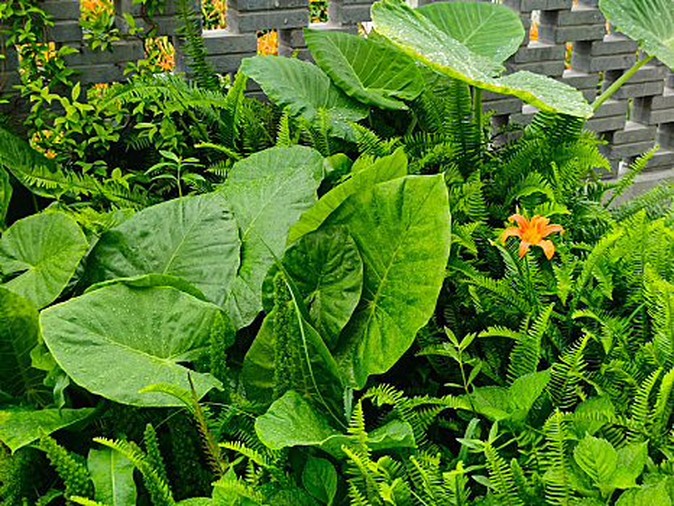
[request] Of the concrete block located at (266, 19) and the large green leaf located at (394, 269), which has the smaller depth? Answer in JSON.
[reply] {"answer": "large green leaf"}
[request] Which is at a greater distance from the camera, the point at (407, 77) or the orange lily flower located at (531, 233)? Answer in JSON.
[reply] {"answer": "point at (407, 77)"}
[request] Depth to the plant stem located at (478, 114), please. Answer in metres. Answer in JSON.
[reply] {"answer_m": 2.56}
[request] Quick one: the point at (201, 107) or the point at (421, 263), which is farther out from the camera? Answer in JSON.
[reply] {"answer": "point at (201, 107)"}
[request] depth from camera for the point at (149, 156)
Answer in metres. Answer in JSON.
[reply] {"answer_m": 2.71}
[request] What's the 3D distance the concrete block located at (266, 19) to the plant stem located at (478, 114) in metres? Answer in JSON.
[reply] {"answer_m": 0.78}
